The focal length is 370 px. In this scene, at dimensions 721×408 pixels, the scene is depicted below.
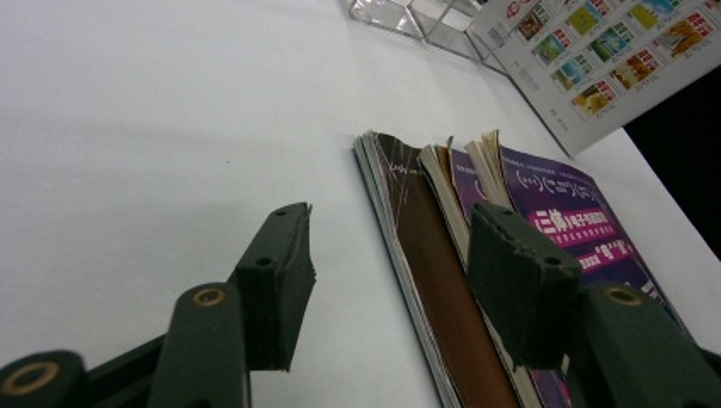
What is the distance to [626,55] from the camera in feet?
1.068

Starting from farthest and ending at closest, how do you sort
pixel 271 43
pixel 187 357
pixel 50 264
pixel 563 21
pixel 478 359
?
pixel 563 21 → pixel 271 43 → pixel 478 359 → pixel 50 264 → pixel 187 357

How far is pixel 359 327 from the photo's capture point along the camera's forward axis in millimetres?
155

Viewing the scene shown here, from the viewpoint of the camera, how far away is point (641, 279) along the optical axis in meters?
0.273

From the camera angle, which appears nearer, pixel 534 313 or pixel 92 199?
pixel 534 313

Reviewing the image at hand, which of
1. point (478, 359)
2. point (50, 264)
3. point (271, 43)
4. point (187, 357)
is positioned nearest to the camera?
point (187, 357)

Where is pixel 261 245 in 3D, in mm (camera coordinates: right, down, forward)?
(-21, 9, 79)

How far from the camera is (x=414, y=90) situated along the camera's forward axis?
0.282m

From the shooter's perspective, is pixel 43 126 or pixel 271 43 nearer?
pixel 43 126

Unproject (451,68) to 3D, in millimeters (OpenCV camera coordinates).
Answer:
(84, -125, 339)

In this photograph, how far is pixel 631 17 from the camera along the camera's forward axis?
0.317 meters

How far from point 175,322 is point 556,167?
11.98 inches

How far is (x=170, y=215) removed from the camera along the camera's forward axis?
0.139m

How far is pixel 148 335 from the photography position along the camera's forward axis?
0.116 meters

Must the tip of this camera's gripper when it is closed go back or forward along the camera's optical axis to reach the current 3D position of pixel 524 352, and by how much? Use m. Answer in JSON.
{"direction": "back", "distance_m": 0.037}

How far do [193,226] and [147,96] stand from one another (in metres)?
0.066

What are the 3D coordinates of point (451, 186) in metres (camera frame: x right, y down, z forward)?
(0.052, -0.010, 0.210)

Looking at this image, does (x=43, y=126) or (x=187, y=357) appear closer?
(x=187, y=357)

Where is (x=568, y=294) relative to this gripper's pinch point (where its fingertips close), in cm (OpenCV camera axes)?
(3.0, 1.0, -4.3)

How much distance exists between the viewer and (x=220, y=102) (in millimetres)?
179

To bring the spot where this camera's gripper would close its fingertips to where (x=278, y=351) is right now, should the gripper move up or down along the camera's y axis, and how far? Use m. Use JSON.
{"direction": "down", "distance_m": 0.022}

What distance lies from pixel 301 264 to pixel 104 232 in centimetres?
8.1

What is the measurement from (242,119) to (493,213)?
0.133m

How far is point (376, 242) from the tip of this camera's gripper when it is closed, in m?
0.072

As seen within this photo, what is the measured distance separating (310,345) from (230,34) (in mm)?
174

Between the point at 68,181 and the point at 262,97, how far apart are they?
0.098 m

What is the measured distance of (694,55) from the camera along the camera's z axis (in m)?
0.298
